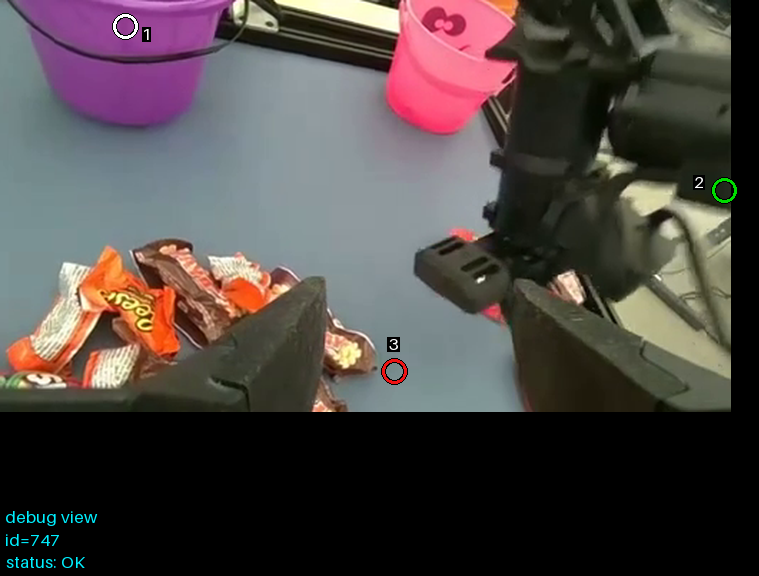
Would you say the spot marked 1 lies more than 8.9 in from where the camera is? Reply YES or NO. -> YES
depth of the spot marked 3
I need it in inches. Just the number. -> 13.2
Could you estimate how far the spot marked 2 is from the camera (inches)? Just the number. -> 8.4
